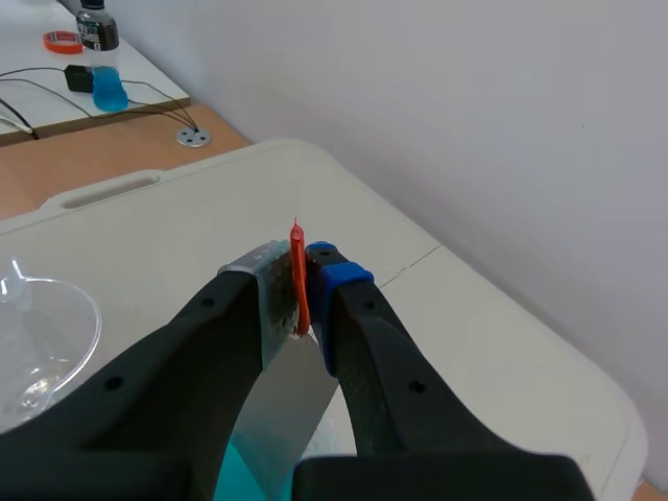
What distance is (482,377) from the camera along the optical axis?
0.386 meters

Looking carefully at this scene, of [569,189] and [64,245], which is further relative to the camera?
[569,189]

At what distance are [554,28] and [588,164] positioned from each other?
0.521 feet

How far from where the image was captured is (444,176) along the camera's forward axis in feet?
2.053

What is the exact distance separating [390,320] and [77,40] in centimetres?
128.9

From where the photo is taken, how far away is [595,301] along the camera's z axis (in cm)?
54.0

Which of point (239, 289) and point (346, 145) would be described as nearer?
point (239, 289)

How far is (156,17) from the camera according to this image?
38.99 inches

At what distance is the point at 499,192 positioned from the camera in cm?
57.4

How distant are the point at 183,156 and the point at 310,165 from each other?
416mm

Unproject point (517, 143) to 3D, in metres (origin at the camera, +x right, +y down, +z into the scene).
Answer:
(0.230, -0.136, 0.529)

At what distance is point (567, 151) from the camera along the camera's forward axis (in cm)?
49.2

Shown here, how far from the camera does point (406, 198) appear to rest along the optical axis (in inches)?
27.35

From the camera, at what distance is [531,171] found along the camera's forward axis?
1.741 feet

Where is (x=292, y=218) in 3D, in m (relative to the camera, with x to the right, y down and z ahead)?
(-0.055, -0.034, 0.477)

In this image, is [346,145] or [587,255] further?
[346,145]

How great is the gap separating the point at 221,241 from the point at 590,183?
43.7 centimetres

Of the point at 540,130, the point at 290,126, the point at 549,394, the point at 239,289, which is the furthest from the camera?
the point at 290,126

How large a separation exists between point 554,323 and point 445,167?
28.0 centimetres

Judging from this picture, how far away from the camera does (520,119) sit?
0.514m

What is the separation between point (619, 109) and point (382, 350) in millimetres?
499

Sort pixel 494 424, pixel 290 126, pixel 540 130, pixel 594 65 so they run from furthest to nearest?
pixel 290 126 > pixel 540 130 > pixel 594 65 > pixel 494 424

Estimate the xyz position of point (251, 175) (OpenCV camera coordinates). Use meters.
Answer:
(-0.112, -0.090, 0.512)
